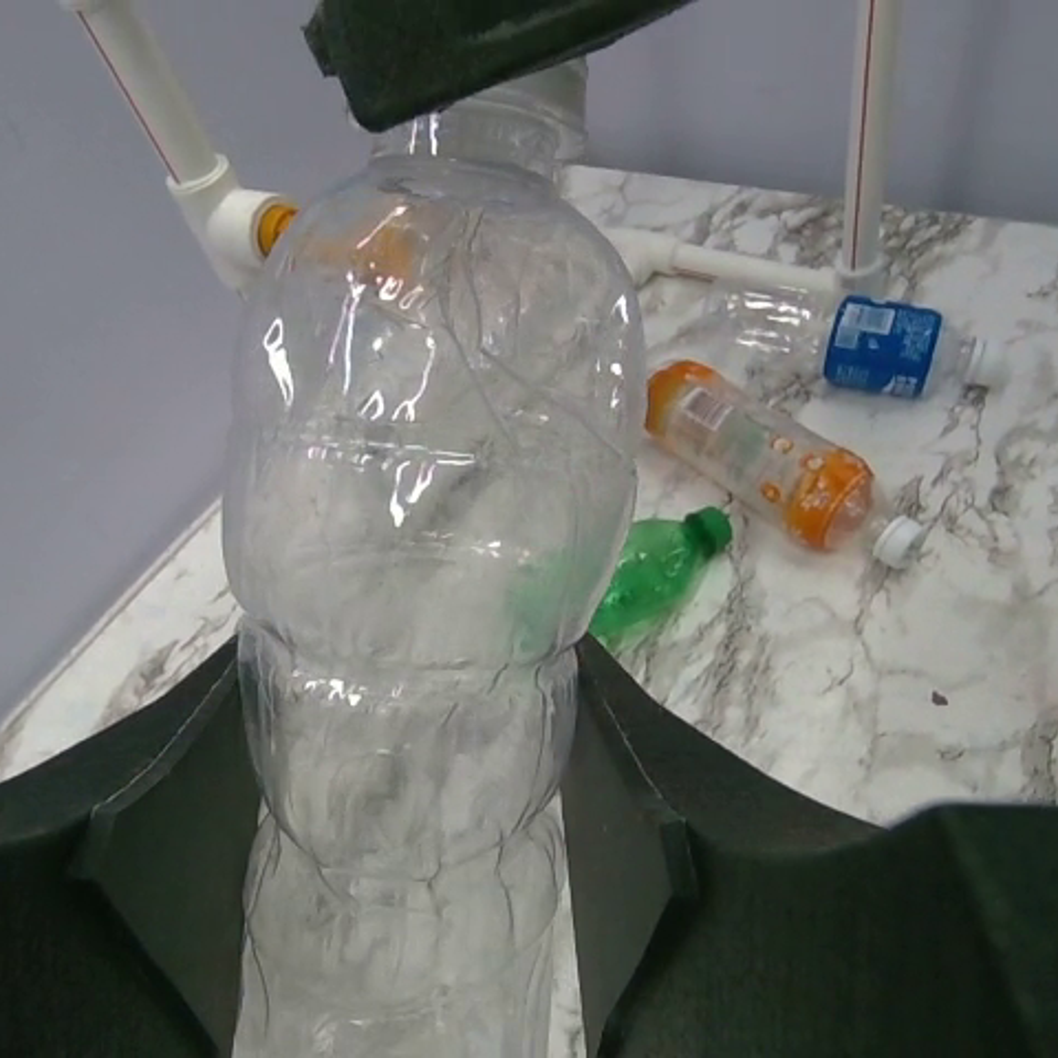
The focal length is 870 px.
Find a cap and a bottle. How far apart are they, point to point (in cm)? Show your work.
Cap: at (900, 538), depth ≈ 52.4 cm
Bottle: at (796, 479), depth ≈ 55.1 cm
Difference across the image ≈ 6.5 cm
Depth difference = 55.1 - 52.4 = 2.7 cm
Straight-line distance = √(difference across the image² + depth difference²) = √(6.5² + 2.7²) = 7.0 cm
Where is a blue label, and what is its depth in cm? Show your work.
Location: (880, 347)
Edge pixels: (831, 335), (930, 357)
Apparent size = √((930 - 831)² + (357 - 335)²) = 101 px
Actual size ≈ 6.7 cm
Depth = focal length × actual size / apparent size = 870 × 6.7 / 101 = 57.7 cm
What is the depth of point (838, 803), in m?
0.48
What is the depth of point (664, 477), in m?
0.65
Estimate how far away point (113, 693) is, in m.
0.67
